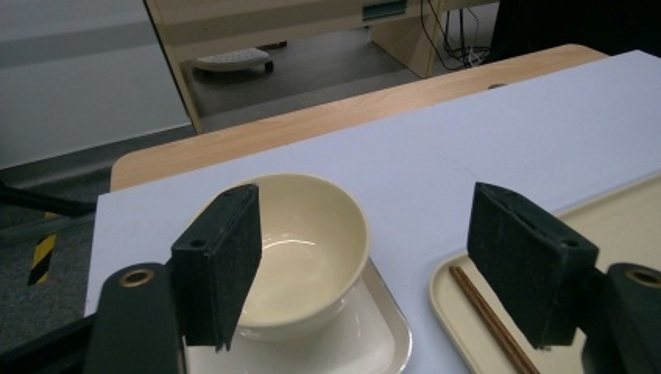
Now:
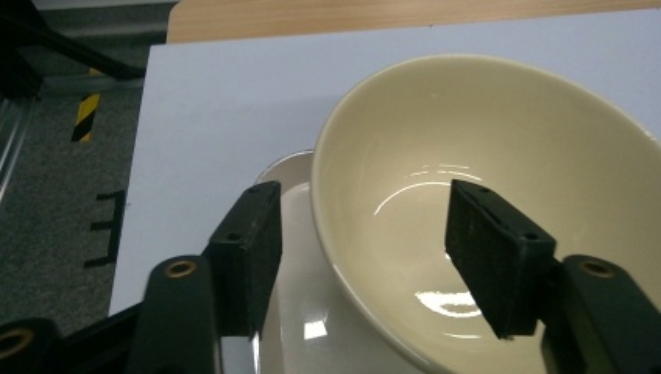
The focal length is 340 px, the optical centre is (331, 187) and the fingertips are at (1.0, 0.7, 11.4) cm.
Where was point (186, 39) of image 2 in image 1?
[124, 185]
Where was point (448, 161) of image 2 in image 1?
[282, 228]
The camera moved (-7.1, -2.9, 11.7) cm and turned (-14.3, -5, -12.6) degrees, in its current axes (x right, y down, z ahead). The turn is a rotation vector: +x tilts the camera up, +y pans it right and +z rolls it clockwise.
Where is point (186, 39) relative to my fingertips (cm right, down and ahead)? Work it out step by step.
Same point in image 1: (124, 185)
Lens distortion: small
With the camera's turn undone = (124, 185) rotated by (14.3, 5, 12.6) degrees = (168, 58)
Parallax in y = 58 - 39 = 19 px
Pixels from centre = 58 - 187 = -129 px
Depth = (focal length * move down - pixels from centre * move ahead) / parallax = (340 * (-2.9) - (-129) * 11.7) / 19 = (-986 - (-1509.3)) / 19 = 523.3 / 19 = 27.5 cm
Right of the camera ≈ -11.9 cm
Down from the camera ≈ -12.1 cm
From the fingertips = (right, down, depth) - fingertips = (-11.9, -12.1, 27.5) - (1.0, 0.7, 11.4) = (-12.9, -12.8, 16.1) cm
Would the fingertips close on that exact spot? no
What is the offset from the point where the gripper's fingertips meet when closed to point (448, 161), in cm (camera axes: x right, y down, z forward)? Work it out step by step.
Same point in image 1: (282, 228)
Lens distortion: small
With the camera's turn undone = (282, 228) rotated by (14.3, 5, 12.6) degrees = (313, 135)
Parallax in x = 313 - 448 = -135 px
Pixels from centre = 313 - 331 = -18 px
Depth = (focal length * move right - pixels from centre * move ahead) / parallax = (340 * (-7.1) - (-18) * 11.7) / (-135) = (-2414 - (-210.6)) / (-135) = -2203.4 / (-135) = 16.3 cm
Right of the camera = (x - centre x) * depth / focal length = (448 - 331) * 16.3 / 340 = 5.6 cm
Down from the camera = (y - centre y) * depth / focal length = (161 - 187) * 16.3 / 340 = -1.2 cm
From the fingertips = (right, down, depth) - fingertips = (5.6, -1.2, 16.3) - (1.0, 0.7, 11.4) = (4.6, -1.9, 4.9) cm
Would the fingertips close on that exact spot? no
